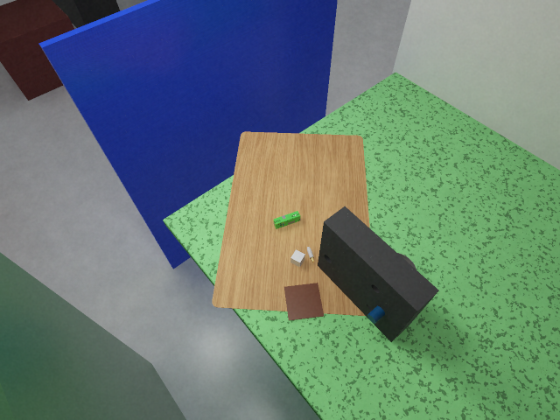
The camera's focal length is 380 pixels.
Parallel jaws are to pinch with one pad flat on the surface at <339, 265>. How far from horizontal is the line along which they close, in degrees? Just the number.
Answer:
0
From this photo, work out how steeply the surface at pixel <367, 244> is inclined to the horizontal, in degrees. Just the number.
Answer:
0
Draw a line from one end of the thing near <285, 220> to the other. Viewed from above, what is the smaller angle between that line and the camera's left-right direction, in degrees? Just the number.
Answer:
22
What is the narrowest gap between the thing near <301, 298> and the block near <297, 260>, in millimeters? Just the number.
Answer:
42
